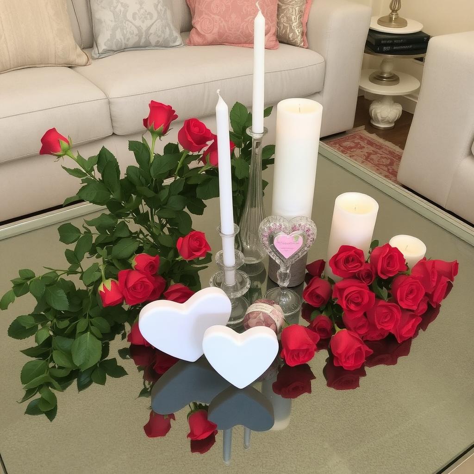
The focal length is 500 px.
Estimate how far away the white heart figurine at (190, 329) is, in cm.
72.9
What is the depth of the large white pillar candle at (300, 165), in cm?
83.3
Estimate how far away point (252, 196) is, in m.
0.943
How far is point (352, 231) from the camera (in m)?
0.863
